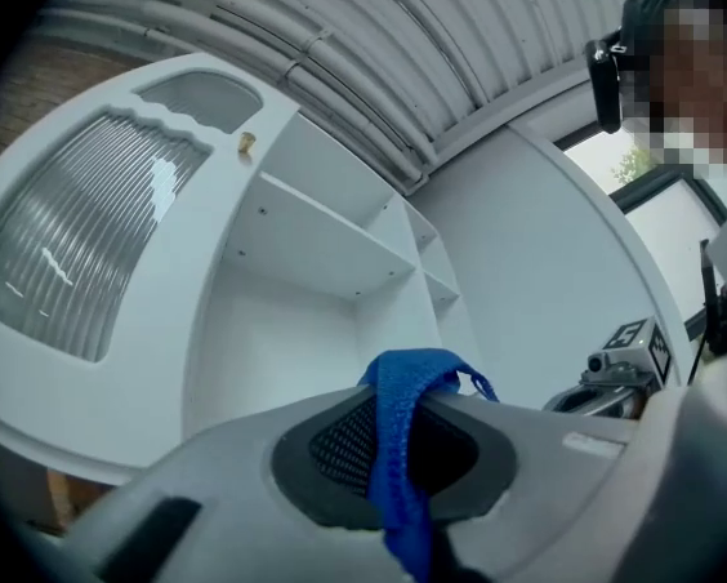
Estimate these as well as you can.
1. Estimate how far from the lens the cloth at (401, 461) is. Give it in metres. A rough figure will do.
around 0.07m
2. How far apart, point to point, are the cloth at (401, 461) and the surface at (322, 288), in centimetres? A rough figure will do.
around 47cm
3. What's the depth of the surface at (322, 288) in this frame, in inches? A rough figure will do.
around 20in
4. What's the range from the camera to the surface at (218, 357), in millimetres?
around 316mm
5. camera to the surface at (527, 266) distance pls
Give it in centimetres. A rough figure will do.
around 75cm
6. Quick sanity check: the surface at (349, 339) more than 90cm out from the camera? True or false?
false
